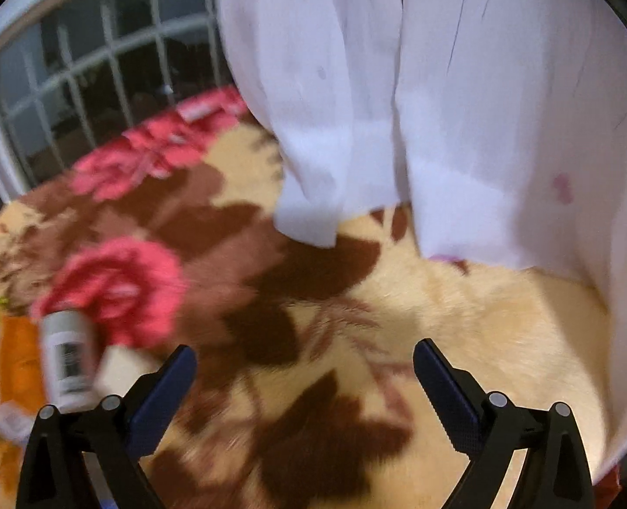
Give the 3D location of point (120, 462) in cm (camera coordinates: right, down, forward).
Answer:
(-4.5, 4.8, 3.6)

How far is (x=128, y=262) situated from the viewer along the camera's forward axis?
8.69 inches

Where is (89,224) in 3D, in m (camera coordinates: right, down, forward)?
(-0.297, -0.046, 0.265)

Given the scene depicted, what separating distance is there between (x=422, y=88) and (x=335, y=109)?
110mm

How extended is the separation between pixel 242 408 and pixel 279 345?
51 millimetres

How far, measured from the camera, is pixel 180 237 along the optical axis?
0.796 feet

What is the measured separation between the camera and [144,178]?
1.028 ft

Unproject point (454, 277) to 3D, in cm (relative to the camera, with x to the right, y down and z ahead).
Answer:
(12.6, 1.9, 21.5)

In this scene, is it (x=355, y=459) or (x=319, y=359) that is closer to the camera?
(x=355, y=459)

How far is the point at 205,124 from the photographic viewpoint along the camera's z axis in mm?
385

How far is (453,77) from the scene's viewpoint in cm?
19.8

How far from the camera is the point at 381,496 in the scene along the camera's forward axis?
0.095 m

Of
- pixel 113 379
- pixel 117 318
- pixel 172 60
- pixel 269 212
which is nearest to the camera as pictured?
pixel 113 379

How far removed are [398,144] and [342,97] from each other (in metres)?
0.088

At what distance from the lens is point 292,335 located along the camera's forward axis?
182 mm

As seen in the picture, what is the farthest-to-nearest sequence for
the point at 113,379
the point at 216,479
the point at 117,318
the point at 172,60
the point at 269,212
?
the point at 172,60, the point at 269,212, the point at 117,318, the point at 113,379, the point at 216,479

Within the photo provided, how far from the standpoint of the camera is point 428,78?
8.42 inches

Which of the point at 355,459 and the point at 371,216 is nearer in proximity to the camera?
the point at 355,459

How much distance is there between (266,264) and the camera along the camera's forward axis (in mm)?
222

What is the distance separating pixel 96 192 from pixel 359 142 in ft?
1.264

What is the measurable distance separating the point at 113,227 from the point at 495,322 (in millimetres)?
406

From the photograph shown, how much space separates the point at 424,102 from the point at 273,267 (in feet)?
0.735
